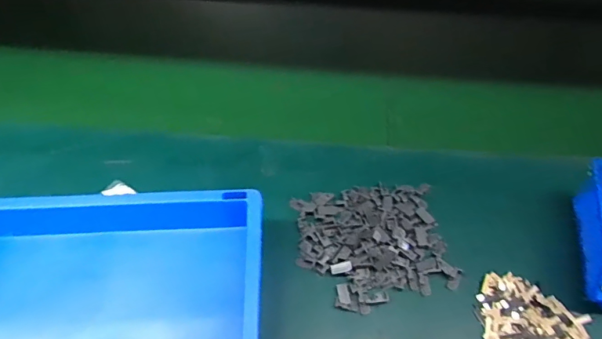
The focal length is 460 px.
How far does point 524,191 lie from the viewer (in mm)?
519

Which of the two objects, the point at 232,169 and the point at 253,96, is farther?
the point at 253,96

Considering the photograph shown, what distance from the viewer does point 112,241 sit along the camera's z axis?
0.480 metres

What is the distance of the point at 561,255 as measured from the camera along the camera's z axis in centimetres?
47.0

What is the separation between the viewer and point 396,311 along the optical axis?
0.449 m

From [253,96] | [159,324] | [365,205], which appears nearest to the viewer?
[159,324]

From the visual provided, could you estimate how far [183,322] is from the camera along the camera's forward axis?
43.8 centimetres

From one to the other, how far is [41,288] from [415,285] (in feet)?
1.194

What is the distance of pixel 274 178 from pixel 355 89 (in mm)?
282

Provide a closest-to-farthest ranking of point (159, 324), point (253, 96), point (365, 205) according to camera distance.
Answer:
point (159, 324) < point (365, 205) < point (253, 96)

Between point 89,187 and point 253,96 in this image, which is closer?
point 89,187

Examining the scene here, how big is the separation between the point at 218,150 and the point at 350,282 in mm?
222

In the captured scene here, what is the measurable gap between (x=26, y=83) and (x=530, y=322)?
0.631 m

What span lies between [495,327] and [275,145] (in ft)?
1.044

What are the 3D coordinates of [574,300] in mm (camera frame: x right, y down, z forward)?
(281, 134, 450)

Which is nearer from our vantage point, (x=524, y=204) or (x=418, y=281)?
(x=418, y=281)

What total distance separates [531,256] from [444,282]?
107 mm

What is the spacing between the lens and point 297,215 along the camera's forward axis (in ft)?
1.662

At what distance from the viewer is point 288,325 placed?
1.479 feet

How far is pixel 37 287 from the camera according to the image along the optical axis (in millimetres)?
464

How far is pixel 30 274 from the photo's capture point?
470mm

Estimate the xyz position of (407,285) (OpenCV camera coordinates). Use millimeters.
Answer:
(109, 118, 459)

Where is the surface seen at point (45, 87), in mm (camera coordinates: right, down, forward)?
(-307, -98, 593)
